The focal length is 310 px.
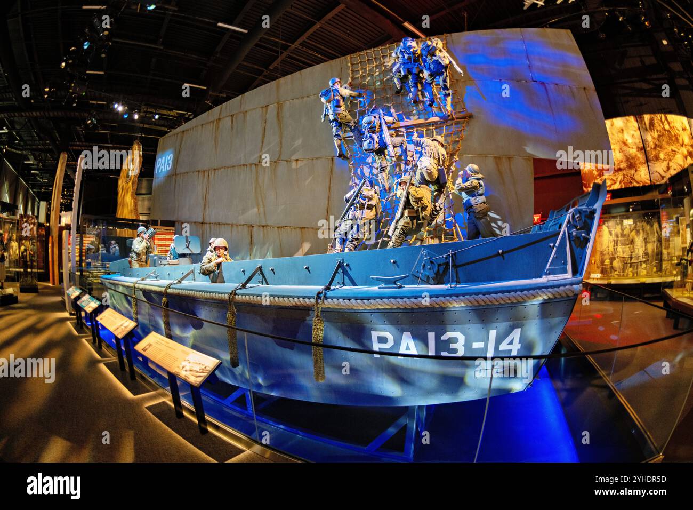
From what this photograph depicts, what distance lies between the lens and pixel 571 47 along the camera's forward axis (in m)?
5.68

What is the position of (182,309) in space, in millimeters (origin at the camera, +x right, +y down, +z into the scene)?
(-2114, 705, 4004)

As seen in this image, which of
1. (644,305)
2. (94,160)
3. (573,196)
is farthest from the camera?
(94,160)

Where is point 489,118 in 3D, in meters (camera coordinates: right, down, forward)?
(2.54, -2.42, 5.51)

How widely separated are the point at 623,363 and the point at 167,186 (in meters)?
11.8

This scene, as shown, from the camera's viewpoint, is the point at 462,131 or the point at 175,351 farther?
the point at 462,131

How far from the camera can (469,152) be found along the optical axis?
5.54m

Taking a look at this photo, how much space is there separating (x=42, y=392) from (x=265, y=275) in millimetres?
2220

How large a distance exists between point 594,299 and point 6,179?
21.8 m

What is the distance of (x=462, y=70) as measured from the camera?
18.9 feet

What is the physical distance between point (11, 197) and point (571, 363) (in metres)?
22.9

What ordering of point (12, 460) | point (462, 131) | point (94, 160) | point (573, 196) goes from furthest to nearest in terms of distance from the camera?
point (94, 160)
point (573, 196)
point (462, 131)
point (12, 460)

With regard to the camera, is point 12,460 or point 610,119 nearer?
point 12,460

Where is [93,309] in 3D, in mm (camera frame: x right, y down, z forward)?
(-3253, 703, 3994)

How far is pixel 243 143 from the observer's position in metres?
8.20

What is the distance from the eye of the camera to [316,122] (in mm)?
6930

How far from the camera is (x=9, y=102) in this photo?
10414 mm

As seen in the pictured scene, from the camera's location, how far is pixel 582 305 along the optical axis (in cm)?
435

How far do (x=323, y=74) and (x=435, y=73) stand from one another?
118 inches

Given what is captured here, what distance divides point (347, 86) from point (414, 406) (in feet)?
17.1

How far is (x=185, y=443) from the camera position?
6.59 ft

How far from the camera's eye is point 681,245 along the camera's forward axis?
4602 mm

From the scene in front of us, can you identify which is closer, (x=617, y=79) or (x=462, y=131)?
(x=462, y=131)
